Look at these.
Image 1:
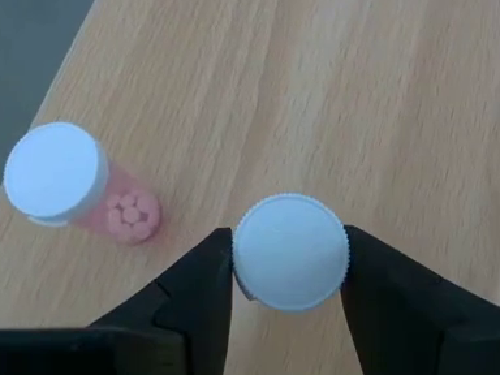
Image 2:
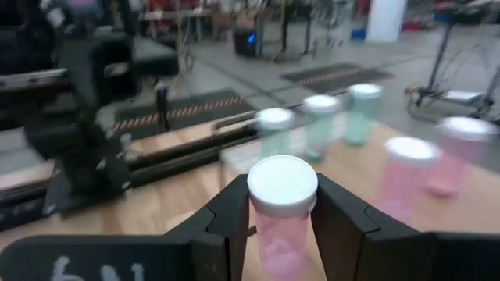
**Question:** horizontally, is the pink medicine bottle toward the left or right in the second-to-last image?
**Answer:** left

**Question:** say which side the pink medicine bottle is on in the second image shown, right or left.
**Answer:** right

